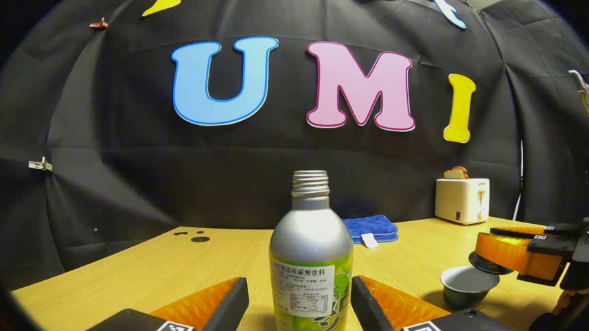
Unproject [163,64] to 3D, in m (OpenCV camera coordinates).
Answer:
(-0.425, -0.380, 0.553)

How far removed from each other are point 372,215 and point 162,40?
3.275 feet

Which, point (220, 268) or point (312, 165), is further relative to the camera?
point (312, 165)

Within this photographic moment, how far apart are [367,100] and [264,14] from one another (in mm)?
477

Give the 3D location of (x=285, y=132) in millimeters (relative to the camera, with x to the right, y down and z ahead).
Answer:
(-26, -104, 610)

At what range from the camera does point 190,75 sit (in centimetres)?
56.5

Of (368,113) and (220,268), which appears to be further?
(368,113)

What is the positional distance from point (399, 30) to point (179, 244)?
1.082 metres

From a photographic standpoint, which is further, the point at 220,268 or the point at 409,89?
the point at 409,89

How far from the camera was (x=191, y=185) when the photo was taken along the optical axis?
0.613m

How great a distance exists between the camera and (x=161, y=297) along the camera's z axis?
8.65 inches

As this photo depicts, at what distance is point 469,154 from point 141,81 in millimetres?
1220

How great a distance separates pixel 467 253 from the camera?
32.3cm

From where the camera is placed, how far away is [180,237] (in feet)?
1.831

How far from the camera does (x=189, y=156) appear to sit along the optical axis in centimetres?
60.1

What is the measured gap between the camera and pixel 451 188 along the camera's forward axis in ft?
2.011

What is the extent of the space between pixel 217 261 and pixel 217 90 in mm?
508

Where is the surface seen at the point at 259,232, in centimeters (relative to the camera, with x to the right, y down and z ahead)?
(-10.9, 23.0, 63.2)

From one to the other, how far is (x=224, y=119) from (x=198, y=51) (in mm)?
288

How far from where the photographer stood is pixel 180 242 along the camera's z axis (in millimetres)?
522

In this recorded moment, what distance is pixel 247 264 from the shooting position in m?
0.393
